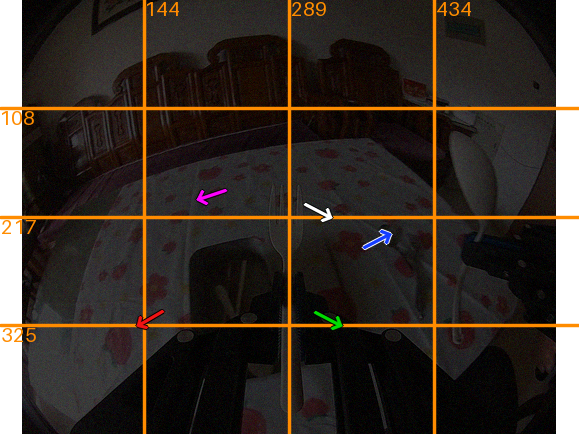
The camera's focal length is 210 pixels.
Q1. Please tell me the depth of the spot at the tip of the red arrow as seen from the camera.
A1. 26 cm

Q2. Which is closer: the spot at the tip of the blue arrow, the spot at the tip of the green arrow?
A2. the spot at the tip of the green arrow

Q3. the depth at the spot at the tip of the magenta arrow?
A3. 49 cm

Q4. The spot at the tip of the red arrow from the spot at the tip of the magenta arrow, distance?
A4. 34 cm

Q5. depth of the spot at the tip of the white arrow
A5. 43 cm

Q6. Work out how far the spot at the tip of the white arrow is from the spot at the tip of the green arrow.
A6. 37 cm

